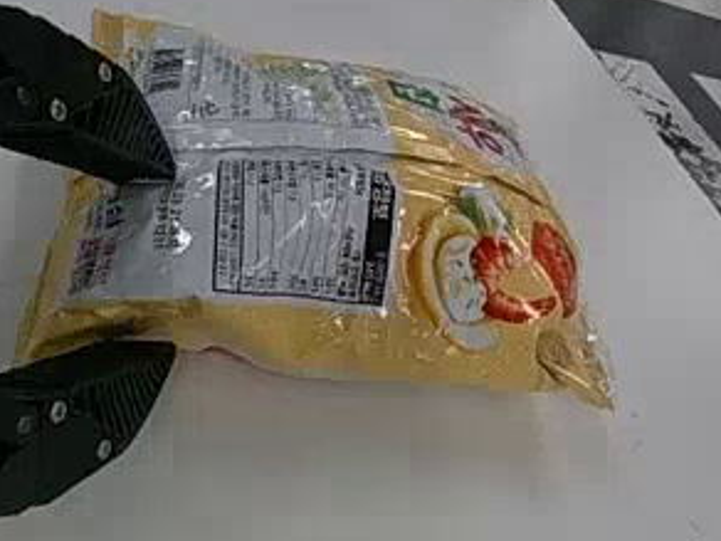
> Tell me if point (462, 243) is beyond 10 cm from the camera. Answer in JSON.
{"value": true}
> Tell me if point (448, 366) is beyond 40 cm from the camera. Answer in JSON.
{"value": false}
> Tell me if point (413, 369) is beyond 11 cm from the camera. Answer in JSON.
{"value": true}
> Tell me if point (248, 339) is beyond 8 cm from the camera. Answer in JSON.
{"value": true}
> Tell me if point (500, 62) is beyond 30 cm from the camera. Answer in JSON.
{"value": true}
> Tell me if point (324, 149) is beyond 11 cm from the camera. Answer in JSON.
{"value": true}
